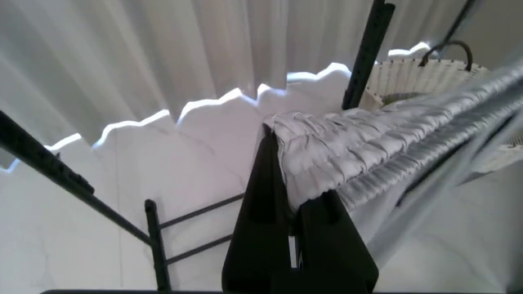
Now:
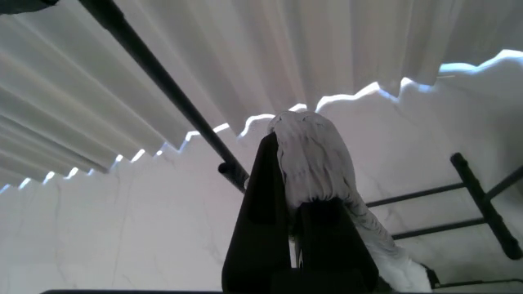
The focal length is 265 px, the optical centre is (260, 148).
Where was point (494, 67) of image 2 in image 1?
[329, 76]
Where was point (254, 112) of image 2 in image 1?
[111, 119]
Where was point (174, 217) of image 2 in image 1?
out of view
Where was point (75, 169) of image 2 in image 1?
out of view
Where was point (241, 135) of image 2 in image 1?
[97, 145]
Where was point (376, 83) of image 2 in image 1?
[237, 89]
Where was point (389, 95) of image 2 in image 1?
[250, 99]
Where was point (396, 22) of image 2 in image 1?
[239, 25]
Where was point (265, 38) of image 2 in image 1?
[107, 29]
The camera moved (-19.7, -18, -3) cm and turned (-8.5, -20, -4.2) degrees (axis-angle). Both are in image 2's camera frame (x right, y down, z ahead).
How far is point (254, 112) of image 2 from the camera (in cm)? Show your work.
In image 1: (111, 119)
Lens distortion: small
With the camera's turn undone = (111, 119) rotated by (8.5, 20, 4.2) degrees = (218, 77)
Shift in x = 218 - 254 = -36 px
Pixels from centre = 218 - 260 = -42 px
Depth = (focal length * move right - pixels from centre * move ahead) / shift = (265 * (-19.7) - (-42) * (-3)) / (-36) = (-5220.5 - 126) / (-36) = -5346.5 / (-36) = 148.5 cm
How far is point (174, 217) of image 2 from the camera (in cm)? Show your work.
In image 1: out of view, so can't triangulate
Depth ~ 136.7 cm
